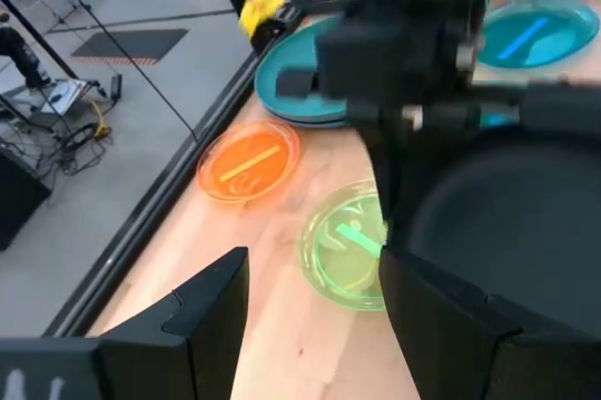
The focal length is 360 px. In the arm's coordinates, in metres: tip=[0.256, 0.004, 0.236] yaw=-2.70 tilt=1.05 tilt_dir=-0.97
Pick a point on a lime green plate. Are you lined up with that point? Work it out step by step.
Lime green plate: at (348, 245)
Where the gripper would land if it went straight down: below the image
Error right in the image ≈ -0.001 m
Error up in the image ≈ 0.160 m
Image right, in the arm's axes = (cos(yaw), sin(yaw)) = (cos(-2.70), sin(-2.70)) = (-0.904, -0.427)
Image up, in the arm's axes = (-sin(yaw), cos(yaw)) = (0.427, -0.904)
Move = error right · image right + error up · image up = -0.001 · (-0.904, -0.427) + 0.160 · (0.427, -0.904) = (0.069, -0.144) m
Target = tip + move = (0.256, 0.004) + (0.069, -0.144) = (0.325, -0.140) m
Length of the move = √(0.069² + (-0.144)²) = 0.160 m
Lined up (within 0.02 m)? 0.160 ≥ 0.02, so no
